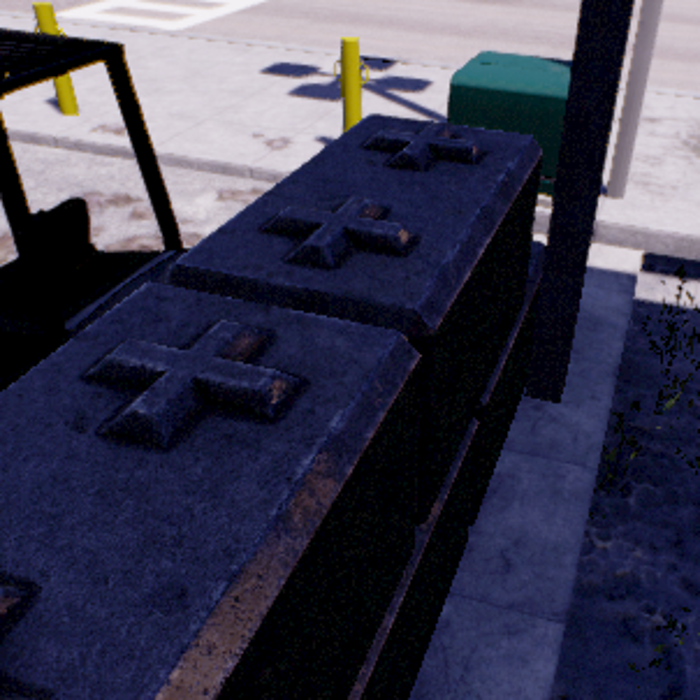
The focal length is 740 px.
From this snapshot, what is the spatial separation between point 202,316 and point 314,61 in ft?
36.1

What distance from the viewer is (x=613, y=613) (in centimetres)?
423

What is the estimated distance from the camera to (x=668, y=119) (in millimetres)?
9975

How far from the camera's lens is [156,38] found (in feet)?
44.8

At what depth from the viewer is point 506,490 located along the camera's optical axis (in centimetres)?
442

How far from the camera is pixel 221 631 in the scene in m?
1.40

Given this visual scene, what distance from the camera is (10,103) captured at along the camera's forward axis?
10.4 m

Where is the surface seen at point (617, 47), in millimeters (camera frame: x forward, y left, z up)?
(3924, -1412, 1548)

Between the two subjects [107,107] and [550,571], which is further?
[107,107]

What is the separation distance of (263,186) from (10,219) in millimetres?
5113

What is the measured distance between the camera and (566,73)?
24.7ft

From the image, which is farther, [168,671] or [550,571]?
[550,571]

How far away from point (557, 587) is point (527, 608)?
227mm

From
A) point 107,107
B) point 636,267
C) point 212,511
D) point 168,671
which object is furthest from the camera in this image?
point 107,107

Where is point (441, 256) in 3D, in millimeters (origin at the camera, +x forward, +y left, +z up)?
(2657, -338, 317)

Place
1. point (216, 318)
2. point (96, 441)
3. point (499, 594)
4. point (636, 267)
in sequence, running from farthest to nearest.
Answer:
point (636, 267) → point (499, 594) → point (216, 318) → point (96, 441)

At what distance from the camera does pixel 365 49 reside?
14.3 m

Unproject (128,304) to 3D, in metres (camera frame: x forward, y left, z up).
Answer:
(2.41, 0.66, 0.12)

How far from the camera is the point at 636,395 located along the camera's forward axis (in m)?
5.85

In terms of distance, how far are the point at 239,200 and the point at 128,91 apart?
13.6 feet

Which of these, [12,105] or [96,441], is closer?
[96,441]

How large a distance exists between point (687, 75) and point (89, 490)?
46.0 ft

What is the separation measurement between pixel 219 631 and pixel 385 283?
138 cm
